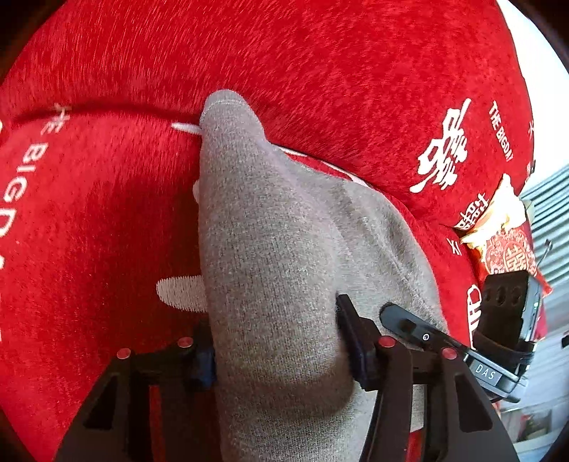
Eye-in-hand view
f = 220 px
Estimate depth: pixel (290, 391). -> roughly 71 millimeters
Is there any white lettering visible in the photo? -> Yes, there is
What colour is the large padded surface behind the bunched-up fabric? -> Red
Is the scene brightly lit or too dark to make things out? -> Brightly lit
